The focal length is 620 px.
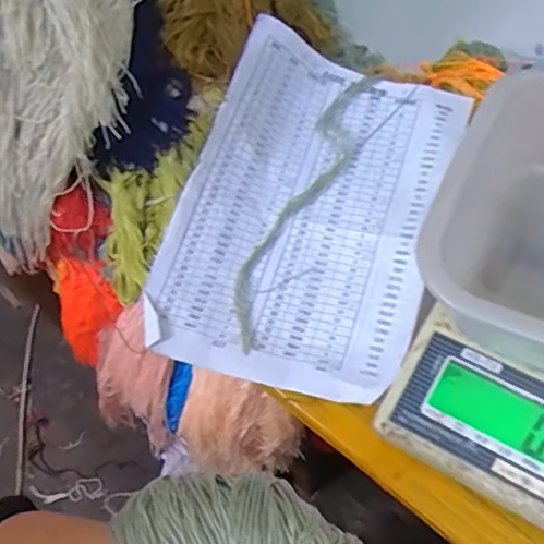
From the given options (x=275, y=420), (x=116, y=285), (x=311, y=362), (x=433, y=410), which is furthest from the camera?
(x=275, y=420)

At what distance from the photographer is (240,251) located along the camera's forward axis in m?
0.499

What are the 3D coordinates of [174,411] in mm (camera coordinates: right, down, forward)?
(-114, 165, 719)

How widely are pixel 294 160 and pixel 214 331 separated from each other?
0.162 m

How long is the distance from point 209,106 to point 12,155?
0.162m

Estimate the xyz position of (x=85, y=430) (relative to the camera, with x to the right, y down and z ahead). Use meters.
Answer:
(-0.345, 0.294, 1.129)

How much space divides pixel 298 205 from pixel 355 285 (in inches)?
3.38

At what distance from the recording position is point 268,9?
535 mm

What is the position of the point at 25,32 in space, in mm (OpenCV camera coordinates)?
(-180, -174, 463)

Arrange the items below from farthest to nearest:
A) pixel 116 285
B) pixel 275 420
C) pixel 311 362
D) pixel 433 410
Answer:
pixel 275 420 > pixel 116 285 > pixel 311 362 > pixel 433 410

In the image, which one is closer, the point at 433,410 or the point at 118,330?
the point at 433,410

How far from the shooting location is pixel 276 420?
68.0 centimetres

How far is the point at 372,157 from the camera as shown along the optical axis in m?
0.526

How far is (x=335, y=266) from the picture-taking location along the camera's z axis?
1.601 feet

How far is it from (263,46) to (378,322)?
0.245m

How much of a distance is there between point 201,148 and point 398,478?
0.292 metres

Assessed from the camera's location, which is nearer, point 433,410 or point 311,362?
point 433,410

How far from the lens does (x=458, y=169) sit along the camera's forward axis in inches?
14.35

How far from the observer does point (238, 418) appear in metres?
0.659

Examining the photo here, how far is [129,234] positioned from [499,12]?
698 millimetres

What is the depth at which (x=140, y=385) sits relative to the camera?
71.6cm

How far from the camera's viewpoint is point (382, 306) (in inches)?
18.42
